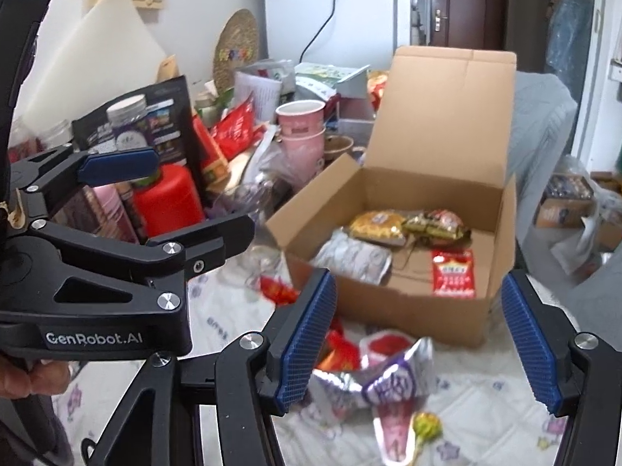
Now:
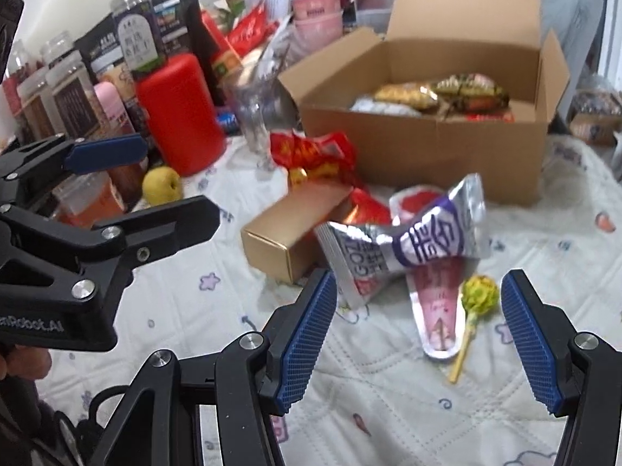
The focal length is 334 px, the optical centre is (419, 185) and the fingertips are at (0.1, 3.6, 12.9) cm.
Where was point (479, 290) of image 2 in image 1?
[425, 424]
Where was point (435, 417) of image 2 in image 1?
out of view
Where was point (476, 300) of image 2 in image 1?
[422, 430]
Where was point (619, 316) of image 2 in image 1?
[536, 441]
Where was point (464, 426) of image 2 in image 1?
out of view
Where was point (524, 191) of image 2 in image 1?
[471, 335]
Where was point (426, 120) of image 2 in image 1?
[390, 289]
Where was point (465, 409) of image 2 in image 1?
out of view
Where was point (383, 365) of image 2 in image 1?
out of view
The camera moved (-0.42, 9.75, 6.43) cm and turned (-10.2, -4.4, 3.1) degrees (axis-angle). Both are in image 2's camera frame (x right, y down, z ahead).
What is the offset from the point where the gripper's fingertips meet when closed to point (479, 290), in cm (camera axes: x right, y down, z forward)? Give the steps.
Match in image 1: (425, 424)
Lens distortion: too large to triangulate
Depth by eye ≈ 21.4 cm
Right of the camera ≈ 4.0 cm
Down from the camera ≈ 7.0 cm
From the fingertips = (right, down, depth) − fingertips = (4.0, 7.0, 21.4) − (0.1, 3.6, 12.9) = (3.9, 3.4, 8.5) cm
Between the fingers? no
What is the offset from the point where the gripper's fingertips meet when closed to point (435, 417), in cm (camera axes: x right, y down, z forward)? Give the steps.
Match in image 1: out of view, so can't triangulate
Depth by eye ≈ 15.6 cm
Right of the camera ≈ 0.9 cm
Down from the camera ≈ 13.1 cm
From the fingertips = (right, down, depth) − fingertips = (0.9, 13.1, 15.6) − (0.1, 3.6, 12.9) = (0.8, 9.5, 2.7) cm
Between the fingers? no
